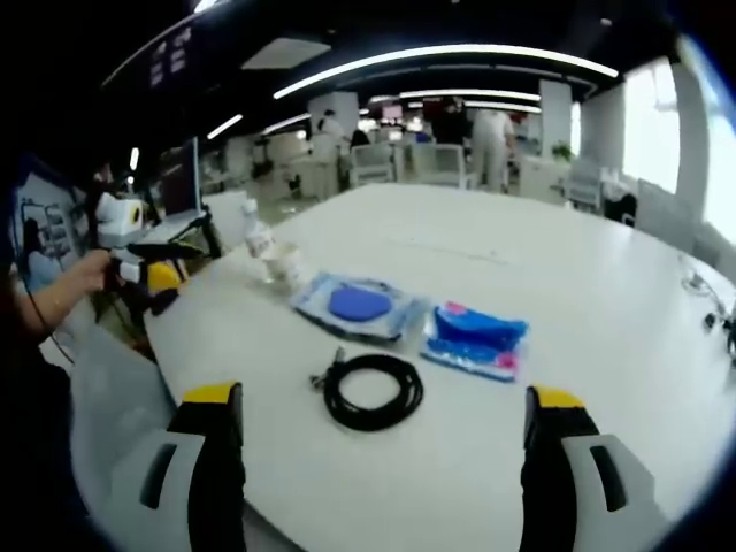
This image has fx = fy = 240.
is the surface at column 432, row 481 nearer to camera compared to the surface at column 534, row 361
Yes.

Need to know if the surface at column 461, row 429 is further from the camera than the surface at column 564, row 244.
No.

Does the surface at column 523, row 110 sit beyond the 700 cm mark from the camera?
No.

